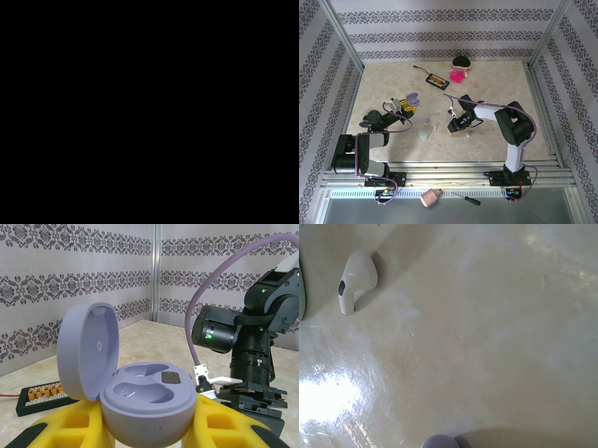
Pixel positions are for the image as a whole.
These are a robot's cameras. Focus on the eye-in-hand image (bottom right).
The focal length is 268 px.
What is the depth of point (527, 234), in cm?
7.1
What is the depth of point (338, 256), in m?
0.13
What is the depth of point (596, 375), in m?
0.07
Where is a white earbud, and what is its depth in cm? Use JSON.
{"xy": [356, 277], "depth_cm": 10.5}
